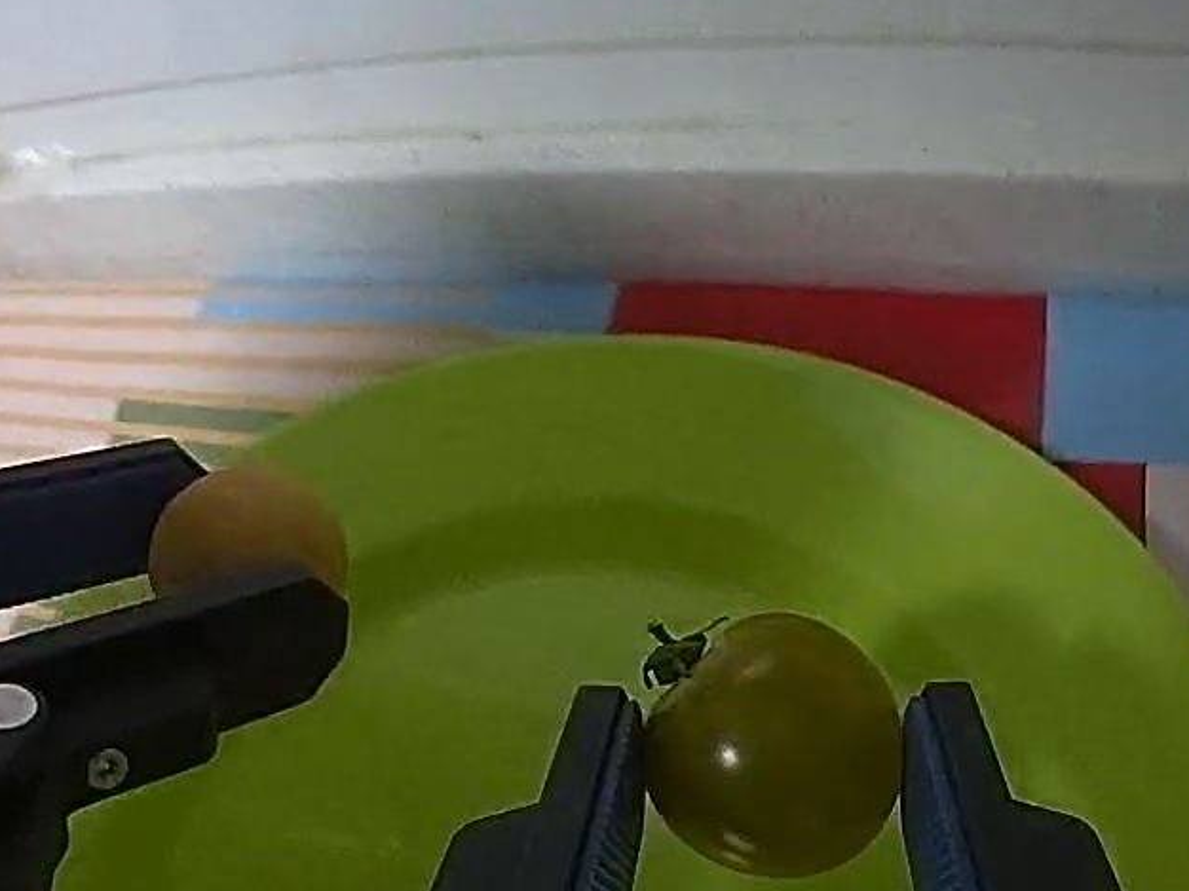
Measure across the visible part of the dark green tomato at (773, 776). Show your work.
Real size ~ 2.9 cm
Opposite edges: (773, 610), (773, 878)
Apparent size = 878 - 610 = 268 px
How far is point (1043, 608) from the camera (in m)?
0.174
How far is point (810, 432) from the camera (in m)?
0.203
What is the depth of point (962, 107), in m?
0.212
